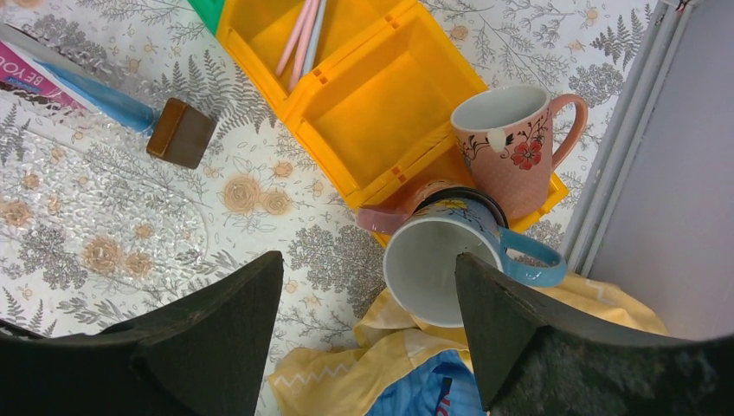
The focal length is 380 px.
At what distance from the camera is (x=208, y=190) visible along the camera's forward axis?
429mm

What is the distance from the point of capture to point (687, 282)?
0.354 m

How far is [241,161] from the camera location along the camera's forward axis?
0.431 metres

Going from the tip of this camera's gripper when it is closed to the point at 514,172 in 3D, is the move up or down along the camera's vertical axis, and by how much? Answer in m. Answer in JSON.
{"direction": "up", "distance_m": 0.051}

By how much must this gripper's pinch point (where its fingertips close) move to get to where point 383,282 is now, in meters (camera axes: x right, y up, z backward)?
(0.016, -0.062, -0.286)

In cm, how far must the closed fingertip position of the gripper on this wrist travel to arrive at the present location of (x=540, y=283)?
14.8

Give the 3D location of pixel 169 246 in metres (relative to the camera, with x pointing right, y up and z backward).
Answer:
(-0.230, -0.039, -0.425)

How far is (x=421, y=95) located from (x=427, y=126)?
0.121 ft

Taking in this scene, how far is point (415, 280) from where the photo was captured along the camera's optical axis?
0.273 meters

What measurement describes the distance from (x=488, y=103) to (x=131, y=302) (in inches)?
17.27

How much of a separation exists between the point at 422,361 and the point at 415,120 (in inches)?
10.34

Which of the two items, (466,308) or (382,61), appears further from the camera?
(382,61)

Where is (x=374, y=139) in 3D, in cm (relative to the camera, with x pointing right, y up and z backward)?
(0.4, 8.4, -43.5)

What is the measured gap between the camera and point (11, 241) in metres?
0.418

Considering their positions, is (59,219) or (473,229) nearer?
(473,229)

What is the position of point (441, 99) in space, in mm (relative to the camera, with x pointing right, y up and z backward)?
(83, 131, -435)

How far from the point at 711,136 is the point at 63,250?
719 mm

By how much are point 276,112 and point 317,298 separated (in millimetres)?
212

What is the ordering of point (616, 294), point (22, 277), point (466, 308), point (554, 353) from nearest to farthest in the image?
1. point (554, 353)
2. point (466, 308)
3. point (616, 294)
4. point (22, 277)

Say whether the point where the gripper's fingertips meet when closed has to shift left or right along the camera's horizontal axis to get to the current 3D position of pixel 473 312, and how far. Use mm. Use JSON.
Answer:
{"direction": "right", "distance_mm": 35}

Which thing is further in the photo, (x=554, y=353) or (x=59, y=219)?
(x=59, y=219)

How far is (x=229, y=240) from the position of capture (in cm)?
42.9

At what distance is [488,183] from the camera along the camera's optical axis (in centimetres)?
32.2

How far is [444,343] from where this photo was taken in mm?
368

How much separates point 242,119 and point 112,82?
6.08 inches

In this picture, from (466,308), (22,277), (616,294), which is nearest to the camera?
(466,308)

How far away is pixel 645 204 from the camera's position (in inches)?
17.49
